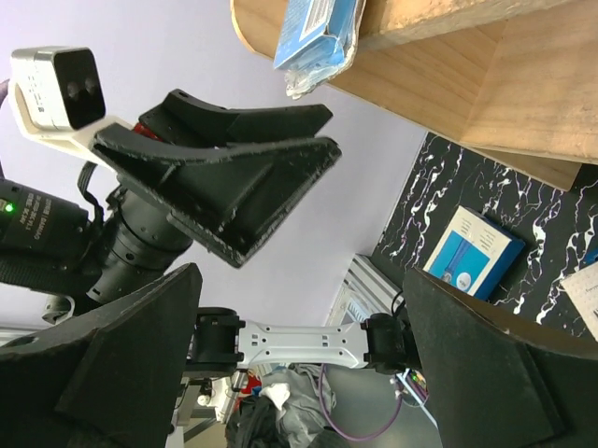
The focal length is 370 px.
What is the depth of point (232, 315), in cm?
54.1
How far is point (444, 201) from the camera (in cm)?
68.4
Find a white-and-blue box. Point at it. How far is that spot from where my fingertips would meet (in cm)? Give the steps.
Where the fingertips would meet: pixel (298, 275), depth ≈ 14.9 cm
White-and-blue box: pixel (474, 252), depth ≈ 56.1 cm
Ahead = object depth − fingertip depth = 56.1 − 14.9 = 41.2 cm
Right of the fingertips ≈ 26.6 cm
Down from the fingertips ≈ 1.8 cm
Distance = √(ahead² + right² + down²) = √(41.2² + 26.6² + 1.8²) = 49.1 cm
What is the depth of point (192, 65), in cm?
63.3
